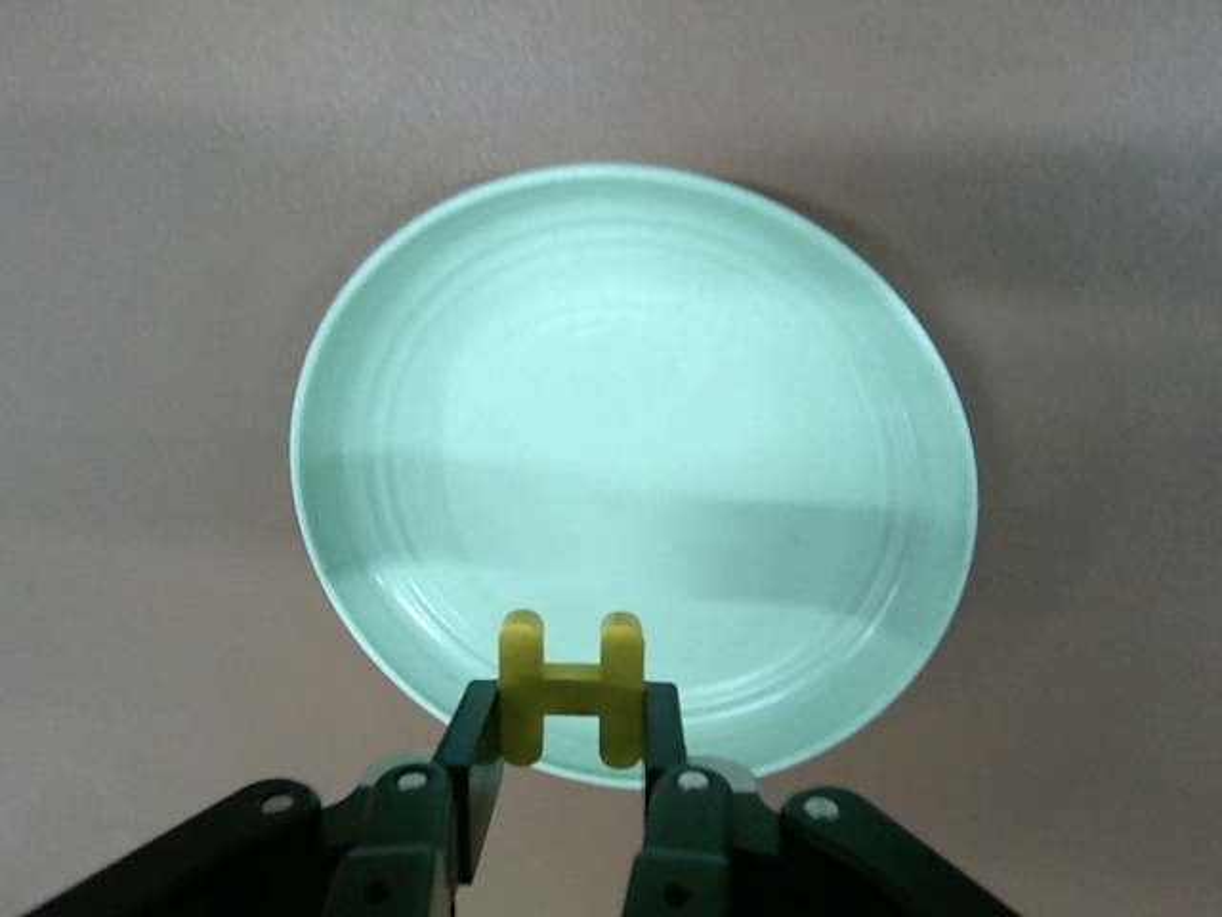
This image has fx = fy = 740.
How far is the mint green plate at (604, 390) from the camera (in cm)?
20.9
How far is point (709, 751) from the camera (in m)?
0.251
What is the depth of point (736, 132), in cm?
19.3
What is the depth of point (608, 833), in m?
0.305
